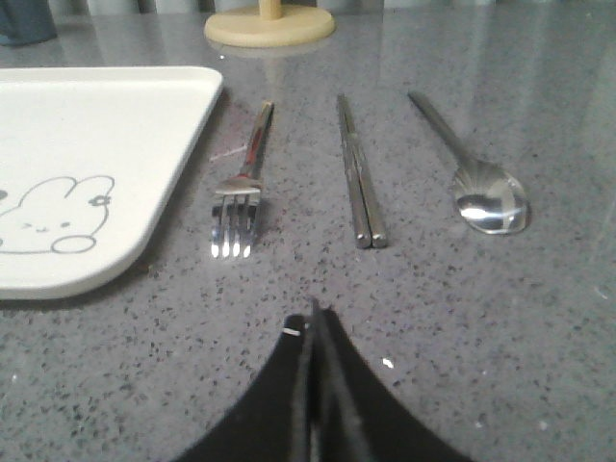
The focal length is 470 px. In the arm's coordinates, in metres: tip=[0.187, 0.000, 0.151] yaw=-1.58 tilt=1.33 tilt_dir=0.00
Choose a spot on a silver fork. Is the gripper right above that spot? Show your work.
Silver fork: at (238, 192)
Going straight down, the gripper lands at: (327, 452)
Error right in the image ~ -0.037 m
Error up in the image ~ 0.124 m
Image right, in the arm's axes = (cos(yaw), sin(yaw)) = (cos(-1.58), sin(-1.58)) = (-0.009, -1.000)
Image up, in the arm's axes = (-sin(yaw), cos(yaw)) = (1.000, -0.009)
Move = error right * image right + error up * image up = -0.037 * (-0.009, -1.000) + 0.124 * (1.000, -0.009) = (0.124, 0.036) m
Target = tip + move = (0.187, 0.000) + (0.124, 0.036) = (0.311, 0.036) m
Length of the move = sqrt(0.124**2 + 0.036**2) = 0.129 m
Lined up (within 0.02 m)? 0.129 >= 0.02, so no
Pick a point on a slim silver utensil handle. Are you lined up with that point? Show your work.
Slim silver utensil handle: at (253, 159)
Going straight down, the gripper lands at: (327, 452)
Error right in the image ~ -0.037 m
Error up in the image ~ 0.183 m
Image right, in the arm's axes = (cos(yaw), sin(yaw)) = (cos(-1.58), sin(-1.58)) = (-0.009, -1.000)
Image up, in the arm's axes = (-sin(yaw), cos(yaw)) = (1.000, -0.009)
Move = error right * image right + error up * image up = -0.037 * (-0.009, -1.000) + 0.183 * (1.000, -0.009) = (0.183, 0.035) m
Target = tip + move = (0.187, 0.000) + (0.183, 0.035) = (0.370, 0.035) m
Length of the move = sqrt(0.183**2 + 0.035**2) = 0.186 m
Lined up (within 0.02 m)? 0.186 >= 0.02, so no
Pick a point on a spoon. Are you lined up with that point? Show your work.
Spoon: at (491, 197)
Going straight down, the gripper lands at: (327, 452)
Error right in the image ~ 0.090 m
Error up in the image ~ 0.129 m
Image right, in the arm's axes = (cos(yaw), sin(yaw)) = (cos(-1.58), sin(-1.58)) = (-0.009, -1.000)
Image up, in the arm's axes = (-sin(yaw), cos(yaw)) = (1.000, -0.009)
Move = error right * image right + error up * image up = 0.090 * (-0.009, -1.000) + 0.129 * (1.000, -0.009) = (0.128, -0.091) m
Target = tip + move = (0.187, 0.000) + (0.128, -0.091) = (0.315, -0.091) m
Length of the move = sqrt(0.128**2 + (-0.091)**2) = 0.157 m
Lined up (within 0.02 m)? 0.157 >= 0.02, so no
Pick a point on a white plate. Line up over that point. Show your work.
White plate: at (97, 140)
Going straight down, the gripper lands at: (327, 452)
Error right in the image ~ -0.144 m
Error up in the image ~ 0.218 m
Image right, in the arm's axes = (cos(yaw), sin(yaw)) = (cos(-1.58), sin(-1.58)) = (-0.009, -1.000)
Image up, in the arm's axes = (-sin(yaw), cos(yaw)) = (1.000, -0.009)
Move = error right * image right + error up * image up = -0.144 * (-0.009, -1.000) + 0.218 * (1.000, -0.009) = (0.219, 0.142) m
Target = tip + move = (0.187, 0.000) + (0.219, 0.142) = (0.406, 0.142) m
Length of the move = sqrt(0.219**2 + 0.142**2) = 0.261 m
Lined up to begin with (within 0.02 m)? 0.261 >= 0.02, so no
